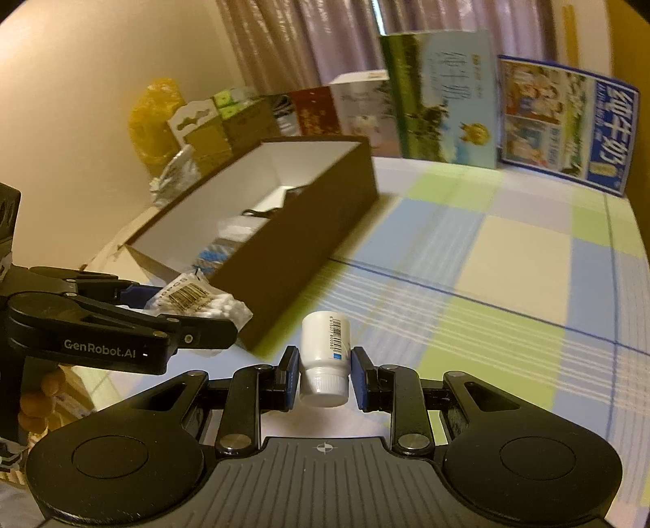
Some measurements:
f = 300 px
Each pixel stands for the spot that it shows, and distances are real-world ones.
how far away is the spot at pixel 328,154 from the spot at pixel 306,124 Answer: 0.220 meters
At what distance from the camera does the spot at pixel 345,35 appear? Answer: 1.165 meters
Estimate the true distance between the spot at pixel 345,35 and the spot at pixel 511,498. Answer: 1.706 meters
